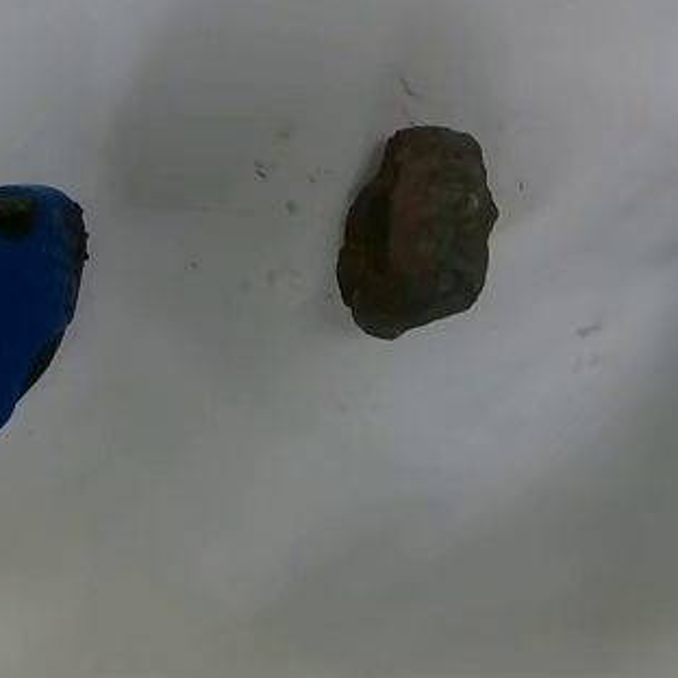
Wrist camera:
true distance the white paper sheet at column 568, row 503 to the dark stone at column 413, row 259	0.069 m
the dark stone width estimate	0.020 m
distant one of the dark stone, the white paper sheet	The white paper sheet
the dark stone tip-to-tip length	0.029 m
